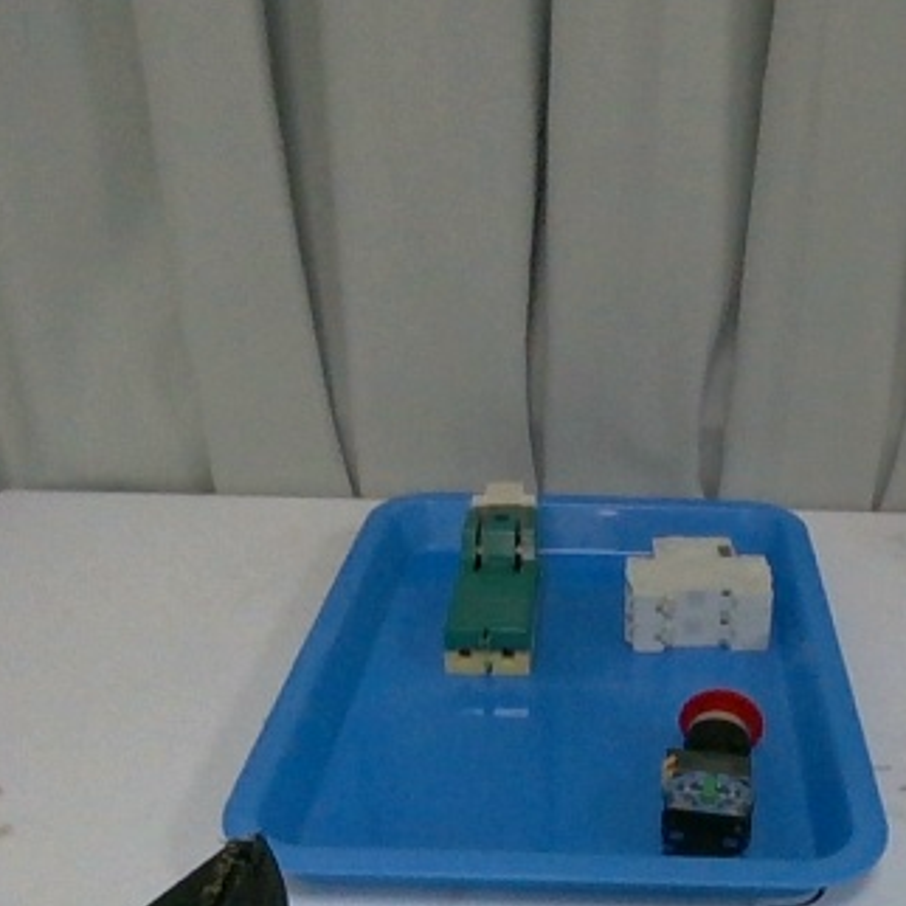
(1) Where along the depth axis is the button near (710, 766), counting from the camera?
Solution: About 18.5 inches.
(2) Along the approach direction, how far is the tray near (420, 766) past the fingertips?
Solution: About 13.2 inches.
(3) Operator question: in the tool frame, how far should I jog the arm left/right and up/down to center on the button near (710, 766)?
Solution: 1.2 inches right, then 8.6 inches down.
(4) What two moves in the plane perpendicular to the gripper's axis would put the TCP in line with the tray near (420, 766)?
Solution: 3.8 inches left, then 9.8 inches down.
